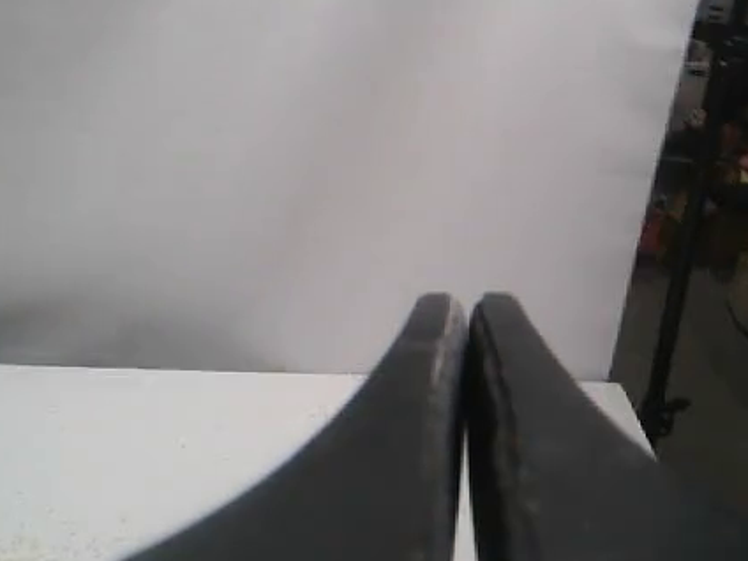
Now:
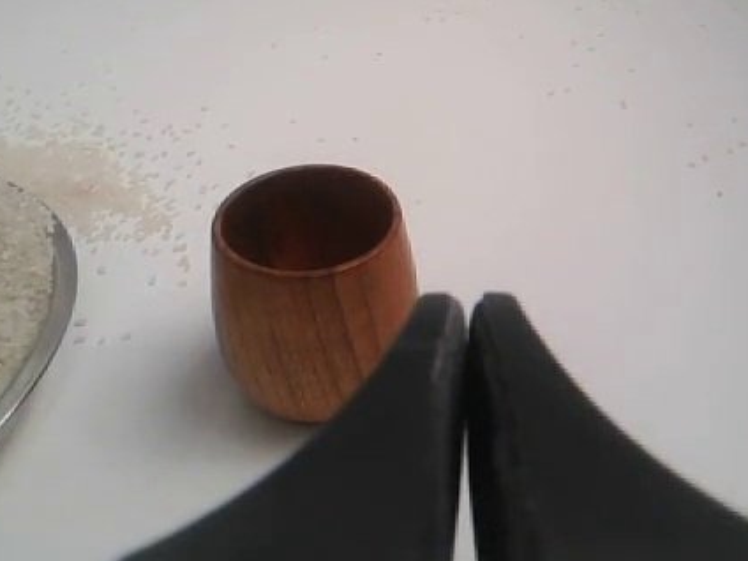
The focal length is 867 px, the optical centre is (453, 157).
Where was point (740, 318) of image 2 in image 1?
out of view
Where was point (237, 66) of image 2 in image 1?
[151, 472]
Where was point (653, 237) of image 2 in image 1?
out of view
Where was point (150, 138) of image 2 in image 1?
[77, 554]
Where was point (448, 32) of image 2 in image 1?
hidden
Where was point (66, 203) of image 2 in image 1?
out of view
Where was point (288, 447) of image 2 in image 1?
out of view
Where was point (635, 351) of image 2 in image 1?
out of view
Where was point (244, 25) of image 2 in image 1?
[158, 424]
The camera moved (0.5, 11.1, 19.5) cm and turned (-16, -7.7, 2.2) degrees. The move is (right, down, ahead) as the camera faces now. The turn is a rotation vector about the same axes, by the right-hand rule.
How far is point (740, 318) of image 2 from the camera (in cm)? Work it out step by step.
Match in image 1: out of view, so can't triangulate
Estimated depth: about 37.8 cm
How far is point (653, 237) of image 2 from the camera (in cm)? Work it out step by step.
Match in image 1: out of view, so can't triangulate
Estimated depth: about 42.4 cm
